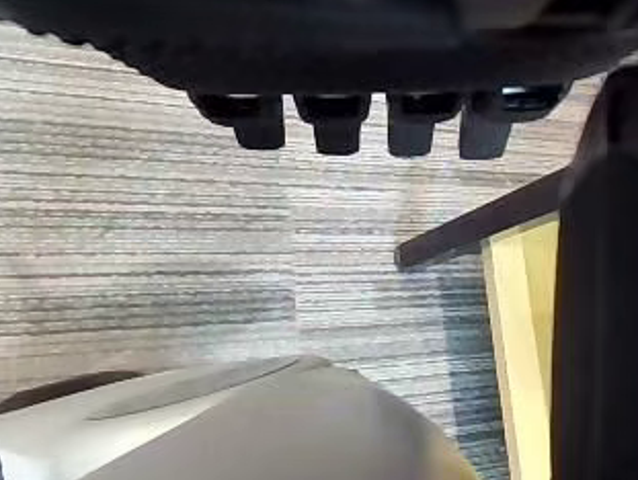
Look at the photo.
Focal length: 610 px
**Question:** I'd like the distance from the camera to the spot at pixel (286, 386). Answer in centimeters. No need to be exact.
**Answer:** 17 cm.

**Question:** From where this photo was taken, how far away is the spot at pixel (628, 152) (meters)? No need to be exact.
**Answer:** It's 0.05 m away.

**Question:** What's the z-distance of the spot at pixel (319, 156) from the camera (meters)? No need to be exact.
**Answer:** Close to 0.49 m.

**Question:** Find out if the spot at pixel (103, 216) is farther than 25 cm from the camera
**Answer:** yes

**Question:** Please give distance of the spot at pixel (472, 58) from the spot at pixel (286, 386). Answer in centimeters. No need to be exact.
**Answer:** About 12 cm.

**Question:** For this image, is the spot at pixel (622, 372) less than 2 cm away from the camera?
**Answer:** no

